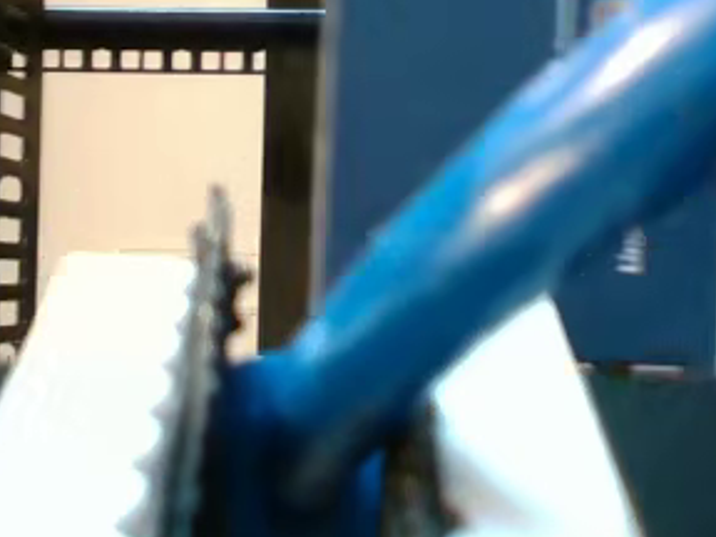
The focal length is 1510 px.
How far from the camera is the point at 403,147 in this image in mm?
165

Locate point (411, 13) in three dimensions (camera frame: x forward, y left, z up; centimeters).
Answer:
(16.6, -0.6, 2.8)

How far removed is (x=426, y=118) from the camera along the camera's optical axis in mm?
165

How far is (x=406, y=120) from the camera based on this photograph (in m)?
0.165

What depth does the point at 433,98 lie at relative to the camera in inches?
6.51

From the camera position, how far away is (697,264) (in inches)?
6.80

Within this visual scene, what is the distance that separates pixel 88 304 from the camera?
103 mm

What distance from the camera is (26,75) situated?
708 mm

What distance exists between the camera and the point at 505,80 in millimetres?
166

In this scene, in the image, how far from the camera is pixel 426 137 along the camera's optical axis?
165mm
